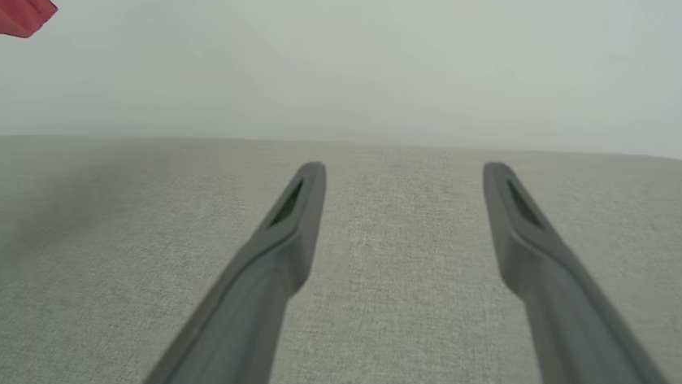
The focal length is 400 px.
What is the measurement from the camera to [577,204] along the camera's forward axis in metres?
0.351

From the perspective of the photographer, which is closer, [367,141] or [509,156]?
[509,156]

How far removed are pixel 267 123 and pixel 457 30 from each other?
341 millimetres

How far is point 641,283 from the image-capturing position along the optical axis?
0.897ft

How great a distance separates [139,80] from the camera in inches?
27.12

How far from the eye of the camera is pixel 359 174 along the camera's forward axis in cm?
42.3

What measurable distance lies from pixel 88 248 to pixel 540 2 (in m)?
0.576

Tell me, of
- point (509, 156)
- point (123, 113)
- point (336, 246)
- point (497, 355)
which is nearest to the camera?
point (497, 355)

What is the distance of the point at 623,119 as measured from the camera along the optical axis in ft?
1.788

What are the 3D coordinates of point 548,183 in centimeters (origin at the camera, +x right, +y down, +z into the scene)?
(21.2, -0.8, 38.2)

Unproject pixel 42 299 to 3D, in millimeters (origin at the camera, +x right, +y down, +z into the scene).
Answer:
(-216, 77, 323)

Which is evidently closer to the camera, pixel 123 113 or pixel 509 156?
pixel 509 156

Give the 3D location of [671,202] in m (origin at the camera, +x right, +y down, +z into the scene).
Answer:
(0.323, 0.012, 0.347)

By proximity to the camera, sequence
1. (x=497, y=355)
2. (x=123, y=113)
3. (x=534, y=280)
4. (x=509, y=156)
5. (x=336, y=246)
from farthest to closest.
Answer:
(x=123, y=113), (x=509, y=156), (x=336, y=246), (x=497, y=355), (x=534, y=280)

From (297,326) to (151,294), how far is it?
115 millimetres

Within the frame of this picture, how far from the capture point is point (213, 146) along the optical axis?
0.513 m

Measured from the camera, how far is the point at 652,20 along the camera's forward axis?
461 millimetres

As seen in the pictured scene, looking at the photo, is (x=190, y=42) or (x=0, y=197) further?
(x=190, y=42)

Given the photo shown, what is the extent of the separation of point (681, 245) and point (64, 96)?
35.82 inches

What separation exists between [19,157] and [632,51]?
818 mm

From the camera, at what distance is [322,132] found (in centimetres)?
66.6

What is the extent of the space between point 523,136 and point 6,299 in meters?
0.621

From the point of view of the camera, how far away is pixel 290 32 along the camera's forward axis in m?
0.584
